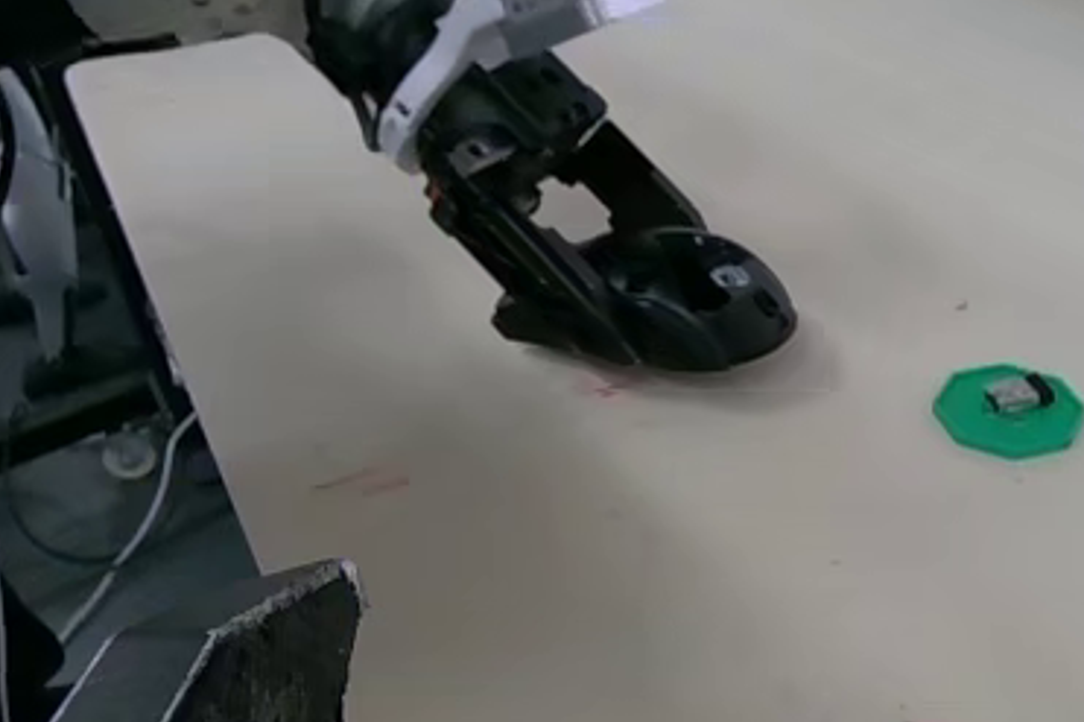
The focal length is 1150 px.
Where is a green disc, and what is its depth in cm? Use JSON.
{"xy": [1009, 413], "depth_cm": 37.6}
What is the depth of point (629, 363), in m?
0.417
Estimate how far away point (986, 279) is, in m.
0.454
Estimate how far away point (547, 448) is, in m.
0.382
